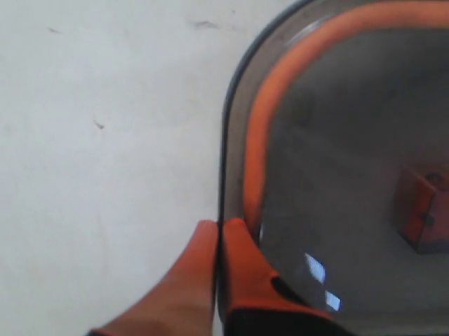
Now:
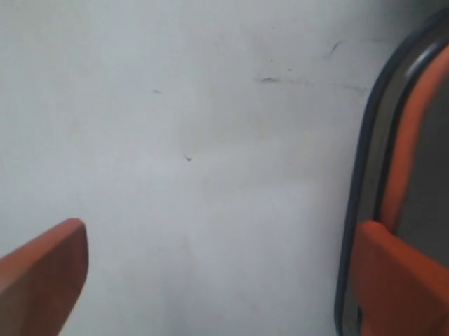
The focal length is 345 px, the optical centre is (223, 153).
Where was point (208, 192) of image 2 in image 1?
[128, 168]
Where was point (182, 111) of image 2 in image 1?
[89, 61]
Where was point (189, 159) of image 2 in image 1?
[101, 127]
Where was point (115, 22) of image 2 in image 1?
out of view
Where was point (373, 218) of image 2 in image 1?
moved
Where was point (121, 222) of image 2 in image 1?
[17, 202]
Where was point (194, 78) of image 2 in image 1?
[104, 16]
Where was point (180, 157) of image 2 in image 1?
[90, 122]
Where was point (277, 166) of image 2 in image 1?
[214, 139]
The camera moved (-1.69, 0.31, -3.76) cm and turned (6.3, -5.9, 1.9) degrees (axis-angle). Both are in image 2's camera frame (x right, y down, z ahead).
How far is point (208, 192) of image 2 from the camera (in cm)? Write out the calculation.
In image 1: (128, 168)
Lens distortion: small
Corrected for the turn = (128, 168) rotated by (-6.3, 5.9, -1.9) degrees = (166, 208)
Disparity in x = 166 - 208 = -42 px
Pixels from centre = 166 - 223 = -57 px
Depth = (focal length * move right - pixels from centre * move ahead) / disparity = (345 * (-1.69) - (-57) * (-3.76)) / (-42) = (-583.05 - 214.32) / (-42) = -797.37 / (-42) = 19.0 cm
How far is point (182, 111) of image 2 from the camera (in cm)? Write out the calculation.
In image 1: (89, 61)
Lens distortion: small
Corrected for the turn = (89, 61) rotated by (-6.3, 5.9, -1.9) degrees = (129, 107)
Disparity in x = 129 - 182 = -53 px
Pixels from centre = 129 - 223 = -94 px
Depth = (focal length * move right - pixels from centre * move ahead) / disparity = (345 * (-1.69) - (-94) * (-3.76)) / (-53) = (-583.05 - 353.44) / (-53) = -936.49 / (-53) = 17.7 cm
